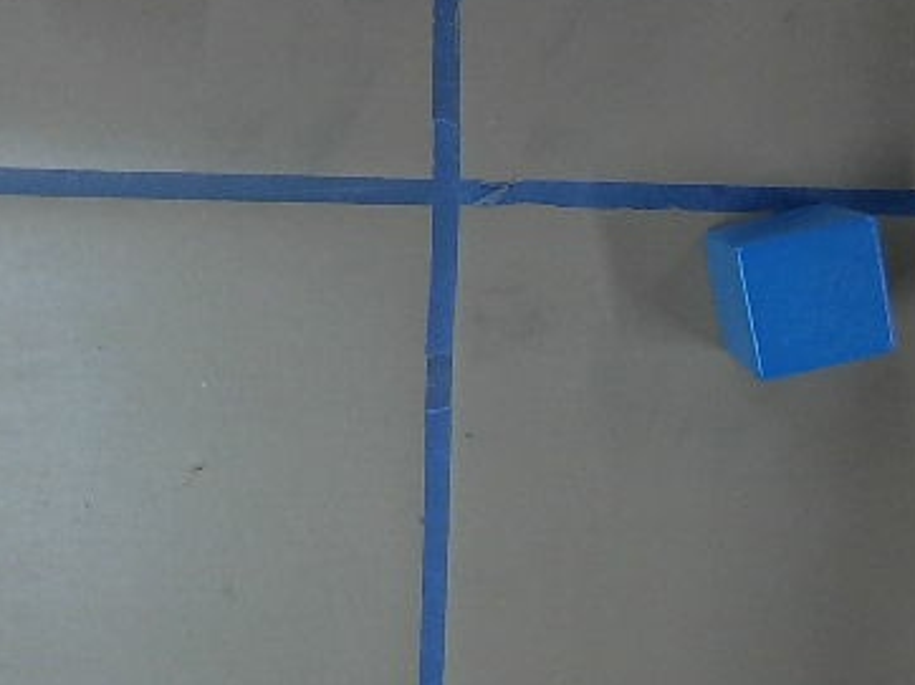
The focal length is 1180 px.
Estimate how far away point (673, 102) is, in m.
0.43
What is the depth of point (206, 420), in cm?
45.3
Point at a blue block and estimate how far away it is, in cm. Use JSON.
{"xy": [799, 276], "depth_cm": 39.8}
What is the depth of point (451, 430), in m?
0.46
